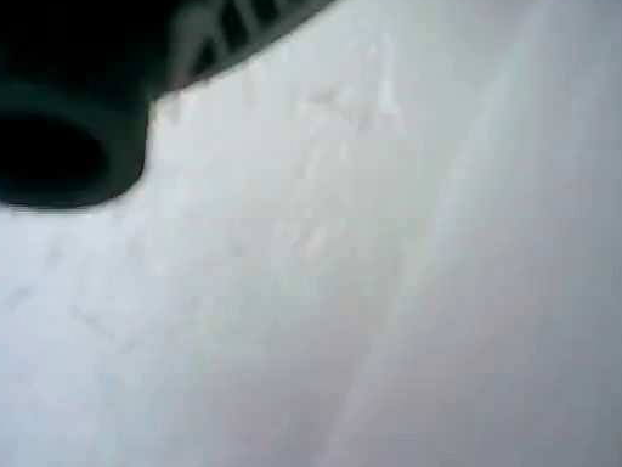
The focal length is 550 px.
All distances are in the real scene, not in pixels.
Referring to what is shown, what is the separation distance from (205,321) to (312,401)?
58 millimetres

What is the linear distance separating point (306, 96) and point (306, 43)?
23mm

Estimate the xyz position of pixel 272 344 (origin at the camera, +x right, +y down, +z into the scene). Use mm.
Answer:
(-17, 48, 238)

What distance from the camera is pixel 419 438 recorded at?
244 millimetres

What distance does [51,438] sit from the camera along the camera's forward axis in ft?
0.73

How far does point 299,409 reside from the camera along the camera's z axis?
238mm

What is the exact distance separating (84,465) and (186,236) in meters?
0.10

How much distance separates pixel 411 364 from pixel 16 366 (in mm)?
167

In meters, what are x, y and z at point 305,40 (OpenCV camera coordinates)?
(-0.003, -0.085, 0.246)

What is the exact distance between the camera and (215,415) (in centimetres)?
23.3

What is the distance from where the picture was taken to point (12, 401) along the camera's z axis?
22.1 centimetres

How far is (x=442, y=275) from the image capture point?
0.818ft

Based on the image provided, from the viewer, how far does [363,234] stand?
24.5 centimetres

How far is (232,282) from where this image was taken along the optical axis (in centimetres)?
23.6
